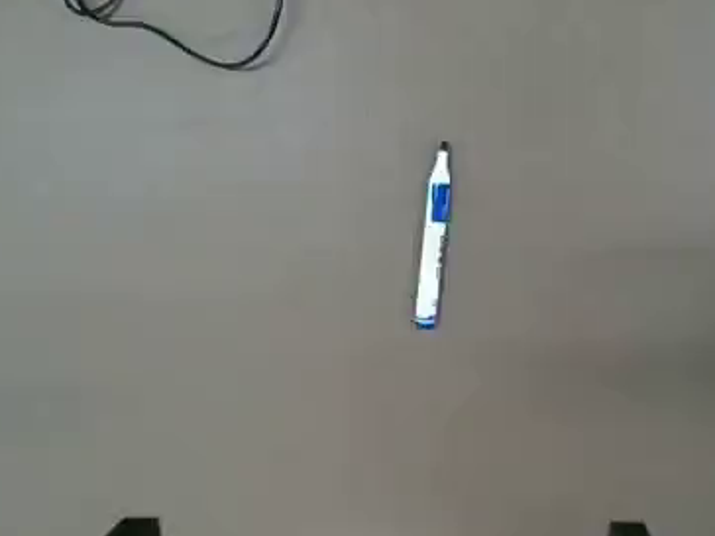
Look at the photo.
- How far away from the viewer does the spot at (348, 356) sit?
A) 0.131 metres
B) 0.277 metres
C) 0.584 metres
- C)
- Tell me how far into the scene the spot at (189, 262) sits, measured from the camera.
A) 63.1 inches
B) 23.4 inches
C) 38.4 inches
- B)
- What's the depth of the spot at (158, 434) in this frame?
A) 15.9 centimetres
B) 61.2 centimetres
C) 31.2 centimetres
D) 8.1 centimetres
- B)
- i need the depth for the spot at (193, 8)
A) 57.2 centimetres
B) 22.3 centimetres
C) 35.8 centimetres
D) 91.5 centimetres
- A)
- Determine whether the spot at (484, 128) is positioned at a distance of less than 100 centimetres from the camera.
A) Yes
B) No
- A)
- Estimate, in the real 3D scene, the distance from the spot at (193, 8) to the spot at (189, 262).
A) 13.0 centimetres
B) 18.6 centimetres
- B)
